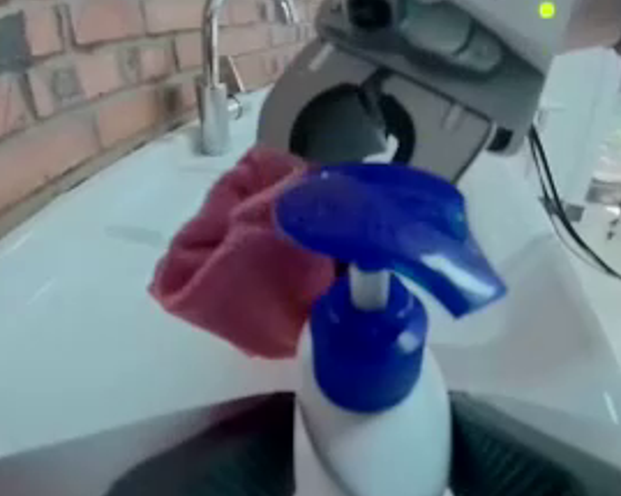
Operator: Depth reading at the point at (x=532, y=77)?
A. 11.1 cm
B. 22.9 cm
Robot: A
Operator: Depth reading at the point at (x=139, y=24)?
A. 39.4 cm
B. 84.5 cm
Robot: A
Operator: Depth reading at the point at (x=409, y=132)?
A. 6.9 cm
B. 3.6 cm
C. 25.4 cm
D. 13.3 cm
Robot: D
